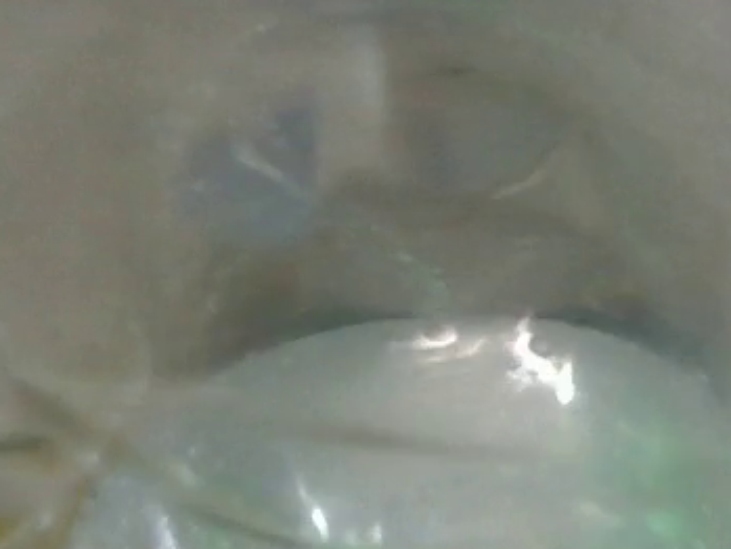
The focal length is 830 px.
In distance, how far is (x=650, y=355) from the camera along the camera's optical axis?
82 mm

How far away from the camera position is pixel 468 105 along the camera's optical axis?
7.2 cm

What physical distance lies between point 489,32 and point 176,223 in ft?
0.121

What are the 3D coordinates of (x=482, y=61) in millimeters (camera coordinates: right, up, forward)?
(10, 18, 69)

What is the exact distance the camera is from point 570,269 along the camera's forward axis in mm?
80

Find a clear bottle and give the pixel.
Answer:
(384,334)

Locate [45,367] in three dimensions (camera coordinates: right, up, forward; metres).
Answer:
(-0.036, -0.010, 0.098)

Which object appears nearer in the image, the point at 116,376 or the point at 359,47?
the point at 359,47

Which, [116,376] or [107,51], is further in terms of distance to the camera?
[116,376]

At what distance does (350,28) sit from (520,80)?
0.015 meters

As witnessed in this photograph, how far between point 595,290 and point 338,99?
31mm

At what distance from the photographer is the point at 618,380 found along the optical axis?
0.269 ft

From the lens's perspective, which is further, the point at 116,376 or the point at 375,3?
the point at 116,376

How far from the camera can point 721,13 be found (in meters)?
0.064

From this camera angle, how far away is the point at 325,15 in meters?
0.069

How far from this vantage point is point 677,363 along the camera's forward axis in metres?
0.082

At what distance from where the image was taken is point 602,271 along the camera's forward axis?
0.260 ft

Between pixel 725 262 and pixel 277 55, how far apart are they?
4.6cm
